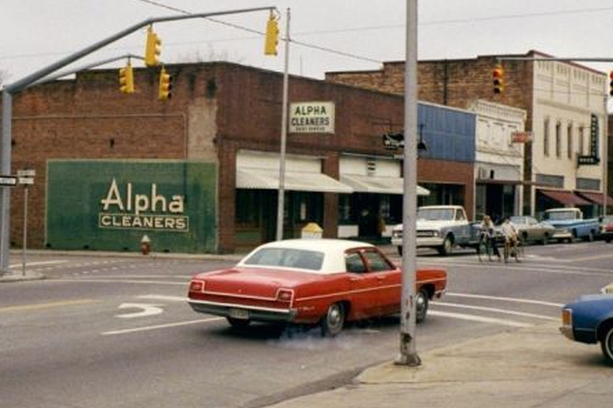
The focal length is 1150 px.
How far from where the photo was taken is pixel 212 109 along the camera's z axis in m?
45.1

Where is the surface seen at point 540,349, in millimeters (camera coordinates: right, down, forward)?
(3359, 2089, 16874)

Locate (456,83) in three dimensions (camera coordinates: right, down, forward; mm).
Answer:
(9428, -7594, 73288)

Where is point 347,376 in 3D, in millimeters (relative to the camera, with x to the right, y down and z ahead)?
(517, 2179, 14645)

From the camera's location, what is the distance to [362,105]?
179ft

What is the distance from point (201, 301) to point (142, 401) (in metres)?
5.00

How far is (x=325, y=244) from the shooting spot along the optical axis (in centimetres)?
1849

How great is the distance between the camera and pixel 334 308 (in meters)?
17.7

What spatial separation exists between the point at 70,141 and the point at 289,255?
32146mm

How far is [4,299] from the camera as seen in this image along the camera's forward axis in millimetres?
22385

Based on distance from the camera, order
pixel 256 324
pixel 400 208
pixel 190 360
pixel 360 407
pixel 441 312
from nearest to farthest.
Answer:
1. pixel 360 407
2. pixel 190 360
3. pixel 256 324
4. pixel 441 312
5. pixel 400 208

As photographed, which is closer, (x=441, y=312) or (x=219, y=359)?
(x=219, y=359)

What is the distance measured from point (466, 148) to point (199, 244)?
2322 centimetres

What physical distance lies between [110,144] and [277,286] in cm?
3186

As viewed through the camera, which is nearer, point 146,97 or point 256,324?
point 256,324

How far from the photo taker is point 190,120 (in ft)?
150

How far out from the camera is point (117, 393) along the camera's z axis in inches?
497

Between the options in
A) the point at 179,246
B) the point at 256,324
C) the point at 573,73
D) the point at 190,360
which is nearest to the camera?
the point at 190,360

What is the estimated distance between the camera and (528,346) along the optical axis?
17.2 metres

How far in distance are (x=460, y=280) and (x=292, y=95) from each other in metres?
20.3

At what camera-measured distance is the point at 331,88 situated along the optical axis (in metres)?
51.5

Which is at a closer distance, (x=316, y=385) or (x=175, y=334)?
(x=316, y=385)

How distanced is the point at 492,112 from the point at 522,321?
1868 inches
